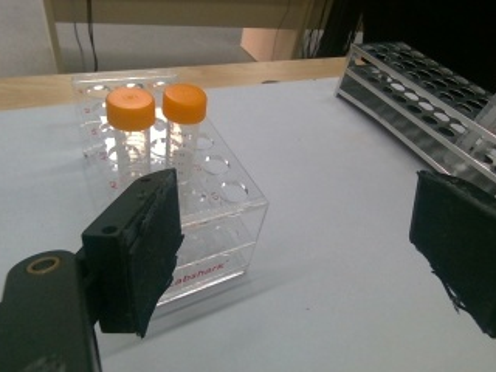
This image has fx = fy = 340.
<question>Which side edge of the image, right or left, would the orange cap @ (130, 101) reach first if pushed sideways along the shortest route out?</question>
<answer>left</answer>
<question>Would turning the camera right swing it away from or toward the grey rack @ (374, 86)?</question>
<answer>toward</answer>
<question>If a hook dragged the orange cap @ (130, 101) horizontally until it reached the nearer side edge of the picture, would it move right or left?</question>
<answer>left</answer>
